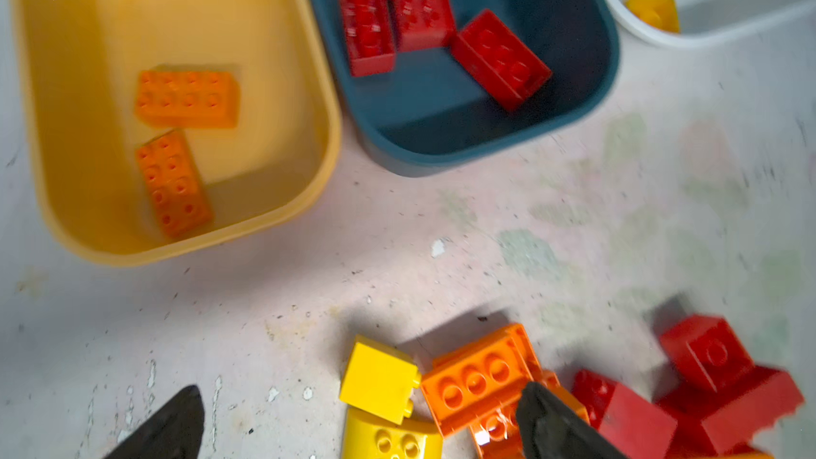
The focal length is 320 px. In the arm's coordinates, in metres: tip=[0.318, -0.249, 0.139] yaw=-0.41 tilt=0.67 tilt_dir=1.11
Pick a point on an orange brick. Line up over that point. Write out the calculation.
Orange brick: pixel (473, 375)
Going straight down, the gripper lands at: (349, 329)
Offset right in the image: about 0.077 m
Offset up in the image: about -0.023 m
Image right, in the arm's axes = (cos(yaw), sin(yaw)) = (cos(-0.41), sin(-0.41)) = (0.917, -0.399)
Image up, in the arm's axes = (-sin(yaw), cos(yaw)) = (0.399, 0.917)
Move = offset right * image right + offset up * image up = 0.077 * (0.917, -0.399) + (-0.023) * (0.399, 0.917) = (0.061, -0.052) m
Target = tip + move = (0.318, -0.249) + (0.061, -0.052) = (0.379, -0.301) m
Distance to move = sqrt(0.061^2 + (-0.052)^2) = 0.080 m
Lined up already (within 0.02 m)? 0.080 >= 0.02, so no
